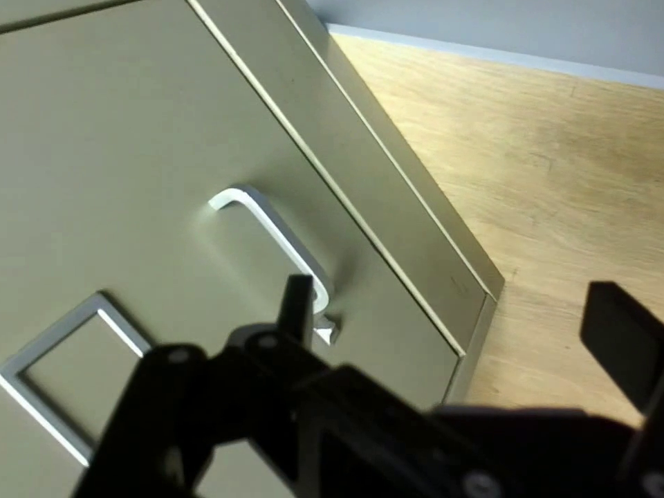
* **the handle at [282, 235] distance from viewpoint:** 29 cm
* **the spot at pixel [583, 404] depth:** 55 cm
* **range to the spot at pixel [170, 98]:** 31 cm
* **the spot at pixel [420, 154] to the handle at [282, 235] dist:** 23 cm
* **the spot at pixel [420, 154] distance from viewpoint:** 48 cm
